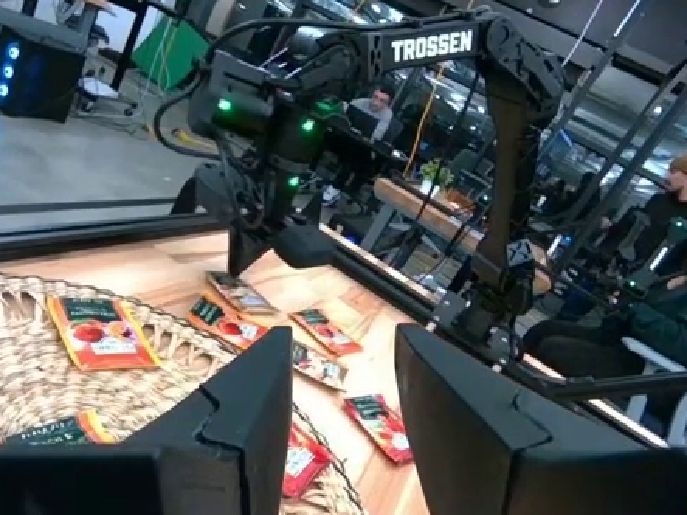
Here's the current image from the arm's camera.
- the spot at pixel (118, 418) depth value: 0.30 m
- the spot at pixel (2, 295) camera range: 0.34 m
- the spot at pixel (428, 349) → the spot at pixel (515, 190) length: 0.59 m
